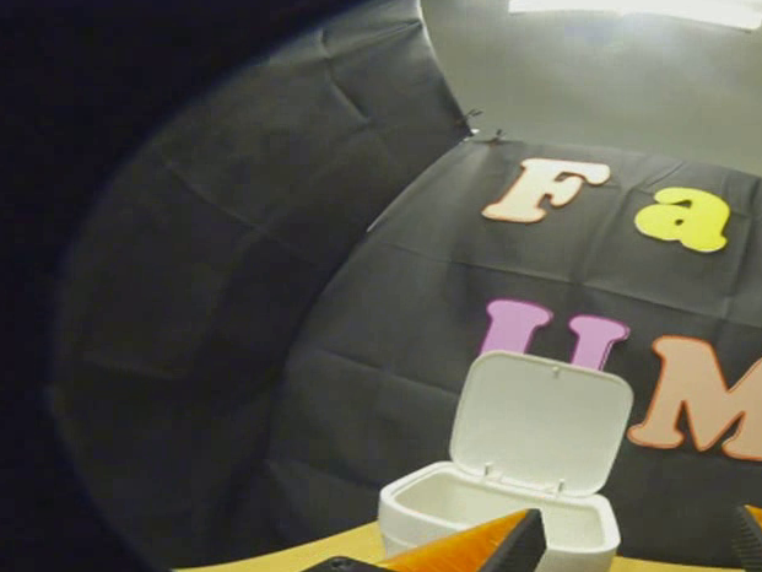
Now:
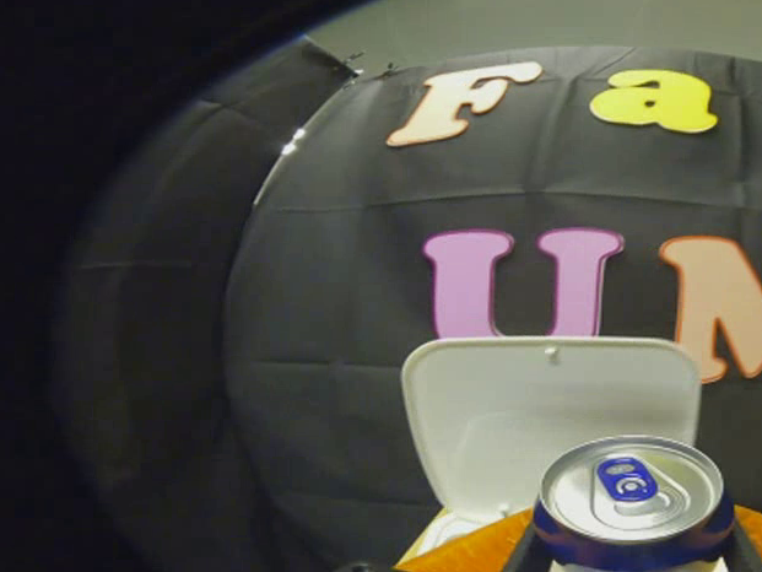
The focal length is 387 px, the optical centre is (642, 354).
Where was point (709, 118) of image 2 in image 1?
[720, 240]
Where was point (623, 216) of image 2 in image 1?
[635, 313]
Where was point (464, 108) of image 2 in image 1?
[545, 198]
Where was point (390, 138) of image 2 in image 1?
[486, 209]
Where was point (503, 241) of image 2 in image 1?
[545, 315]
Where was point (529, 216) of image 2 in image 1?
[568, 301]
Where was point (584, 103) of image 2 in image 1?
[632, 214]
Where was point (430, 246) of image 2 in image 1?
[491, 306]
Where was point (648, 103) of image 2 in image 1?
[678, 221]
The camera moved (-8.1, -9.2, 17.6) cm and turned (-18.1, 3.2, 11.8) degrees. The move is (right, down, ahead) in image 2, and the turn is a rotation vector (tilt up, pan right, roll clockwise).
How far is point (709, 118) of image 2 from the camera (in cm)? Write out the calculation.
Match in image 1: (720, 240)
Lens distortion: too large to triangulate
Depth ≈ 58.4 cm
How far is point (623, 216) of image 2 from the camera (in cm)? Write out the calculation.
Match in image 1: (635, 313)
Lens distortion: too large to triangulate
Depth ≈ 56.7 cm
